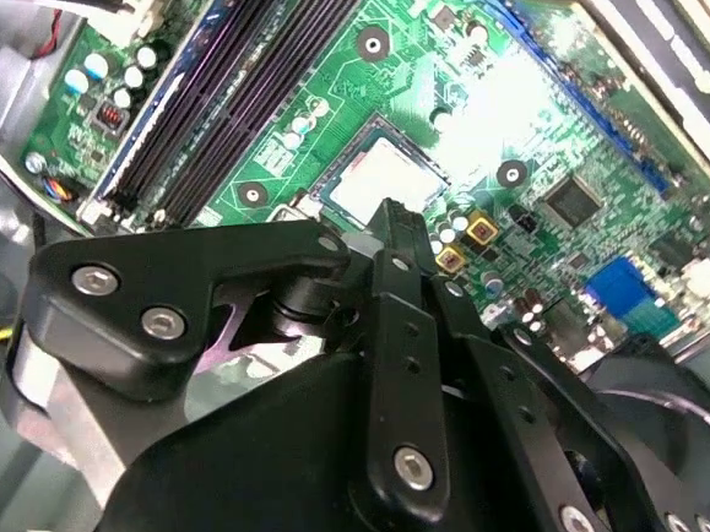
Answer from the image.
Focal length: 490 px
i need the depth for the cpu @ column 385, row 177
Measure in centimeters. It's 19 cm away.
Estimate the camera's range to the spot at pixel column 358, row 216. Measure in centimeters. It's roughly 20 cm from the lens.
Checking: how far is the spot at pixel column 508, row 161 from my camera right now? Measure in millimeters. About 192 mm from the camera.
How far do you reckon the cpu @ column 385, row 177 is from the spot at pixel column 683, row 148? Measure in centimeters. 10 cm
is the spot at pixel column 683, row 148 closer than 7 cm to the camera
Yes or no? no
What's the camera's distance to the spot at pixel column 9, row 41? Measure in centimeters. I'd estimate 18 cm.
